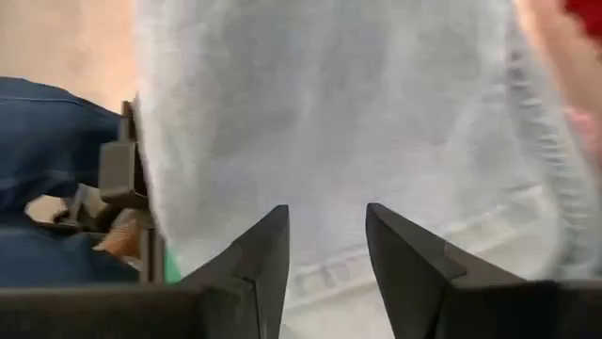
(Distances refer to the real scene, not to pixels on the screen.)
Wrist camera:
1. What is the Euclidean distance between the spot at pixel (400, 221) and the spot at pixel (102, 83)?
Just about 57.8 in.
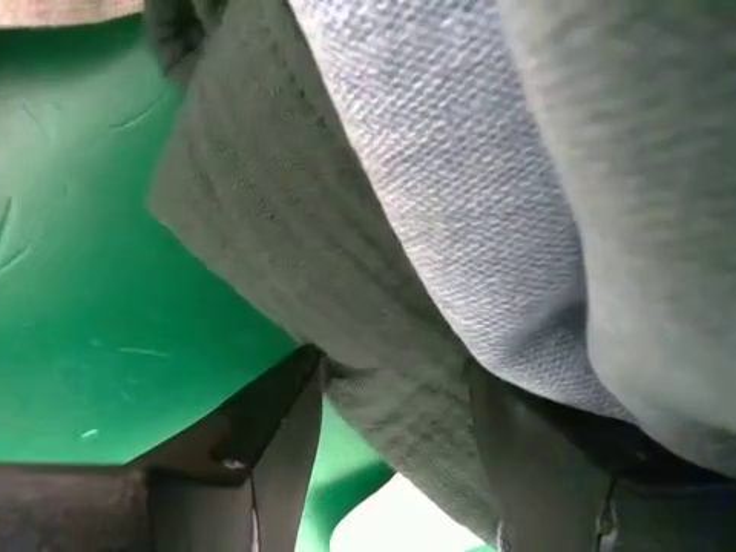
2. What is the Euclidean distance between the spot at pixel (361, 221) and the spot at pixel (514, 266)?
Just about 1.4 in.
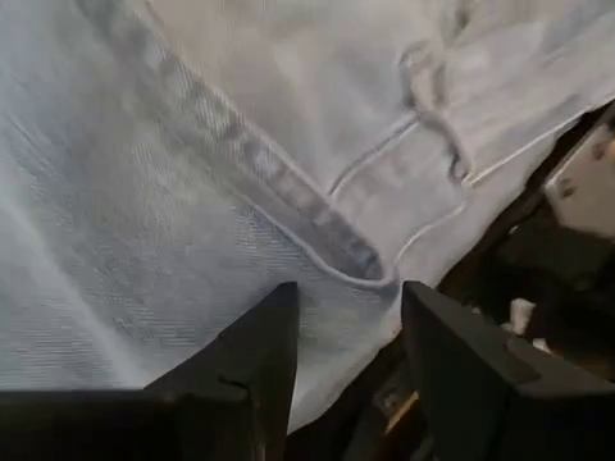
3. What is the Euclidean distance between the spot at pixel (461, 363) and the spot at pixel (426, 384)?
Just about 0.8 in.
